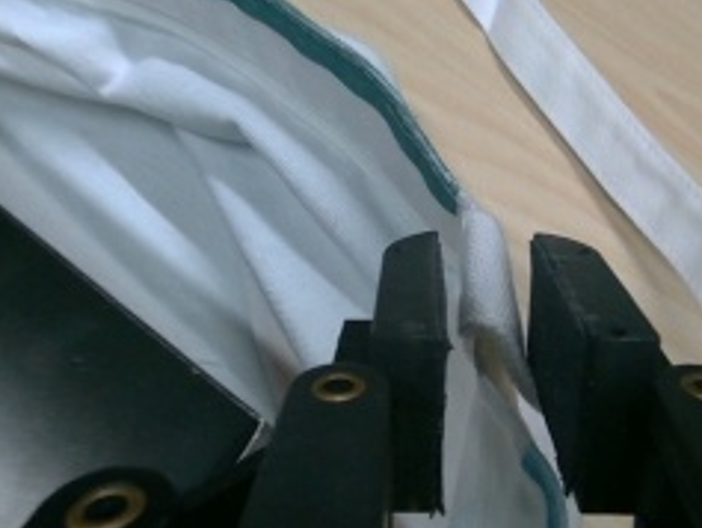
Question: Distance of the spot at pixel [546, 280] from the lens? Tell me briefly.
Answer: It's about 0.090m away.

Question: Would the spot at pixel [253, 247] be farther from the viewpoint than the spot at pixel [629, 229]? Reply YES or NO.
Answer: NO

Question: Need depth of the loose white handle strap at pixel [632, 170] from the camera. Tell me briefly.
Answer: Roughly 0.217m.

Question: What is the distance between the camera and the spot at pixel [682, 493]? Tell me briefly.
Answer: Roughly 0.059m from the viewpoint.

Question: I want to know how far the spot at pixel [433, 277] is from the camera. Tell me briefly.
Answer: Approximately 0.091m.

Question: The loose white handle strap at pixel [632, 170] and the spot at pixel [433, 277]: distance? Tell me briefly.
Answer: I get 0.157m.

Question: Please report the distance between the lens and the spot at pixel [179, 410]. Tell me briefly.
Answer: 0.135m from the camera.

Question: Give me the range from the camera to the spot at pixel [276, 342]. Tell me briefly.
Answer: About 0.191m from the camera.

